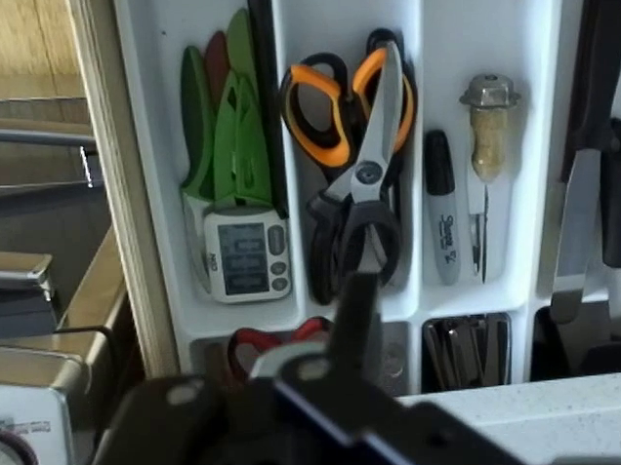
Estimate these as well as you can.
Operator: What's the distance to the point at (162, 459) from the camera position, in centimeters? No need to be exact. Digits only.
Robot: 10
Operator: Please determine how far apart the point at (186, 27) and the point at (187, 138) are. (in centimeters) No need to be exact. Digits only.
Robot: 8
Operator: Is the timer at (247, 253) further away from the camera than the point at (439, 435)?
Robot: Yes.
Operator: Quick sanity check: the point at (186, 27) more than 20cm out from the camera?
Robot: Yes.
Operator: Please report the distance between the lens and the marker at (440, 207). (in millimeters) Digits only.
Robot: 566
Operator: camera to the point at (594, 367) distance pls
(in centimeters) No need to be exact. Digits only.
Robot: 59
